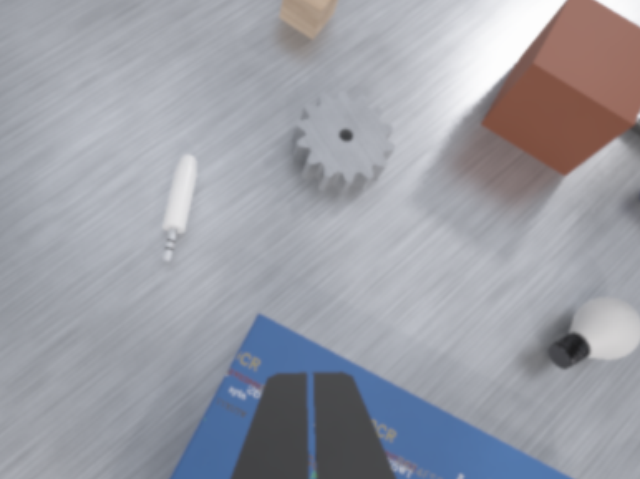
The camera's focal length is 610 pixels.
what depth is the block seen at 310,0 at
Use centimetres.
Its depth is about 28.4 cm.
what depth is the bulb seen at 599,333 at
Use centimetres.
Its depth is about 25.2 cm.
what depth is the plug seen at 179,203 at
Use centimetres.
Its depth is about 24.9 cm.
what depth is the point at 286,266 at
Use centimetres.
Its depth is about 25.9 cm.
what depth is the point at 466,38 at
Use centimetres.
Its depth is about 32.0 cm.
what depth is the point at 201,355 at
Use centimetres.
Its depth is about 23.8 cm.
